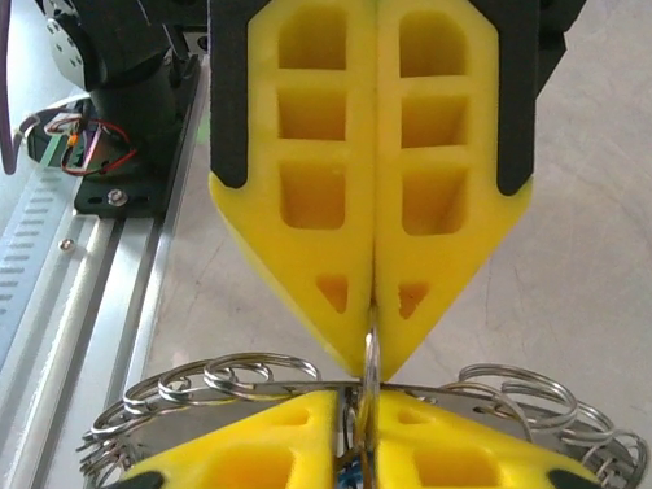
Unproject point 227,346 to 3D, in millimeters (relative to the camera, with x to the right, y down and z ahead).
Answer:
(-62, 65, 329)

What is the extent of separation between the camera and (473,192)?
0.081 m

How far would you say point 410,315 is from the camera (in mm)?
81

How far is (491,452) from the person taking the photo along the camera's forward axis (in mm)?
69

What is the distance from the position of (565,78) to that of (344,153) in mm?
489

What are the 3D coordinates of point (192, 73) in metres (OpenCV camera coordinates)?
(-0.126, -0.162, 0.481)

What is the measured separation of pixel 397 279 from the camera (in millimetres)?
81

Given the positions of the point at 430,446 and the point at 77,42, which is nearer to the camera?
the point at 430,446

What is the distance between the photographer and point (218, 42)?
0.079 metres

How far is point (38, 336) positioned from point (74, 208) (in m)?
0.105

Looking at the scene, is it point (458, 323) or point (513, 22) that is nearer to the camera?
point (513, 22)

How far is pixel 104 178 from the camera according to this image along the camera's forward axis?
0.406 meters

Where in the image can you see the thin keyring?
(371, 359)

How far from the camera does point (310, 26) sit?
81 mm

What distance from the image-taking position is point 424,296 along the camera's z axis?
0.081m

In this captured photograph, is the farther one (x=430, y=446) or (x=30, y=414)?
(x=30, y=414)

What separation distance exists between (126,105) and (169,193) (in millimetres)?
74

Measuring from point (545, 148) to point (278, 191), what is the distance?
40.6 centimetres
